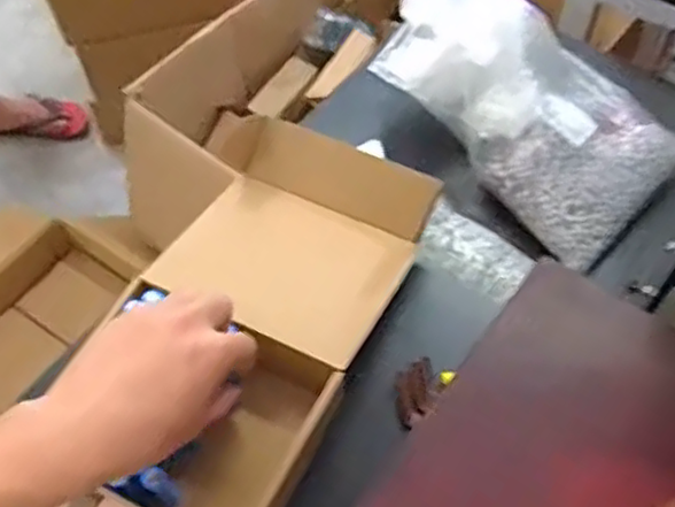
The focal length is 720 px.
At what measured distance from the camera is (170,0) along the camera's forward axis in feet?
4.981

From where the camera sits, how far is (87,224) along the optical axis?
4.034 feet

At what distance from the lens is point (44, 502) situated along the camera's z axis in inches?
13.61

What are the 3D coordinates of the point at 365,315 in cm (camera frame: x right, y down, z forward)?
(2.1, 4.5, 51.4)

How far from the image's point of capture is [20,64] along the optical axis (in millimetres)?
1846

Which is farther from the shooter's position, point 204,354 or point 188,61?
point 188,61

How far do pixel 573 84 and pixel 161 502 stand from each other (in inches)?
17.80

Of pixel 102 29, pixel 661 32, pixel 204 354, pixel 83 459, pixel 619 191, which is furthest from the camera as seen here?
pixel 102 29

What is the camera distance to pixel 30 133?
1.658 meters

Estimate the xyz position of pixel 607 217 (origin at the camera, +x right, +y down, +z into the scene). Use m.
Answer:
(0.212, -0.027, 0.564)

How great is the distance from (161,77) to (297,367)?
2.715 feet

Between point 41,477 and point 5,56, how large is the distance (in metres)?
1.724

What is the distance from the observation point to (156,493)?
0.437m

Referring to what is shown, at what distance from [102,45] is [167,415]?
51.77 inches

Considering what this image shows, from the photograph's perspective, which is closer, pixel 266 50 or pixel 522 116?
pixel 522 116

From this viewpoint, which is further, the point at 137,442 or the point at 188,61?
the point at 188,61

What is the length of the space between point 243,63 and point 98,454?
102.6 centimetres

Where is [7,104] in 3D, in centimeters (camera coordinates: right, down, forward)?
(-71.8, -32.0, 163.2)

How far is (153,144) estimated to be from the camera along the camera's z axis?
116.6 centimetres

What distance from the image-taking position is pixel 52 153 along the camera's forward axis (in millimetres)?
1680

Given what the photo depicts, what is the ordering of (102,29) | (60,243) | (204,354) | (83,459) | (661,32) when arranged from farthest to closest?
(102,29) → (661,32) → (60,243) → (204,354) → (83,459)

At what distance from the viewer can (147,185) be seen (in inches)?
47.17

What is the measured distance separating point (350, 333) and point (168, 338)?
0.156 m
